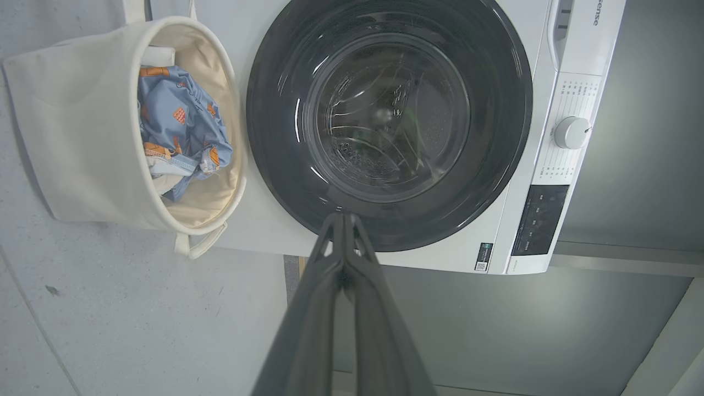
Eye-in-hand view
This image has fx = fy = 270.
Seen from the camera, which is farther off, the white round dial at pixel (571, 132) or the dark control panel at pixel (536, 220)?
The dark control panel.

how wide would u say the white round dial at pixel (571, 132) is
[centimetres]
4.8 centimetres.

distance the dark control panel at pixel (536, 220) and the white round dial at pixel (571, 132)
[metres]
0.166 metres.

